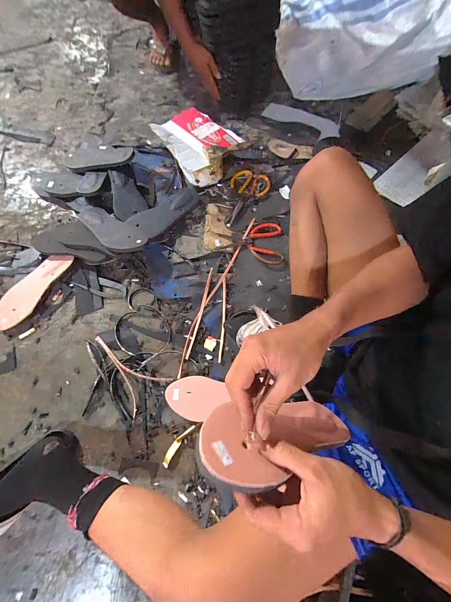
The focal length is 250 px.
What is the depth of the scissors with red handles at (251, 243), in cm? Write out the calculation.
Opposite edges: (225, 236), (280, 236)
Real span ≈ 15.7 cm
Span in the image = 280 − 225 = 55 px
Depth = focal length × real span ÷ span in the image = 250 × 15.7 ÷ 55 = 71.4 cm
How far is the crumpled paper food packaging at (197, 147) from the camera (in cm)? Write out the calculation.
Opposite edges: (149, 124), (222, 172)
Real span ≈ 27.4 cm
Span in the image = √((222 − 149)² + (172 − 124)²) = 87 px
Depth = focal length × real span ÷ span in the image = 250 × 27.4 ÷ 87 = 78.7 cm
